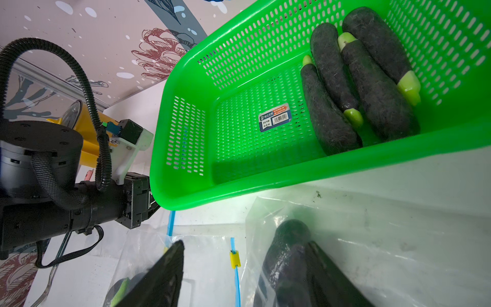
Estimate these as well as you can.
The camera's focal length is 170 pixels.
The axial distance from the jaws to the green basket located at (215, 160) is 22.1 cm.
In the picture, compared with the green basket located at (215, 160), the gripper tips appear lower.
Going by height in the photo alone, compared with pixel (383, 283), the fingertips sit higher.
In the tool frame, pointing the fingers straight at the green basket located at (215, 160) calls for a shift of 5.6 cm to the left and 7.1 cm down.
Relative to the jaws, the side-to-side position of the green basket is 5.6 cm to the left.
